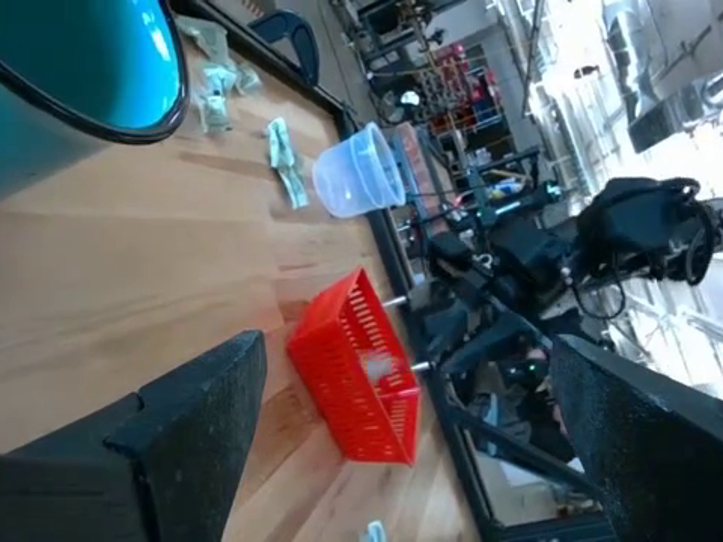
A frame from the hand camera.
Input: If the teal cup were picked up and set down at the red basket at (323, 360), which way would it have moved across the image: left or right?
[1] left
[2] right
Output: 2
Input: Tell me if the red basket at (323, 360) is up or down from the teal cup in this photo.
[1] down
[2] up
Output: 1
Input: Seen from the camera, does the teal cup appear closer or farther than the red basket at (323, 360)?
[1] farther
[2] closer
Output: 2
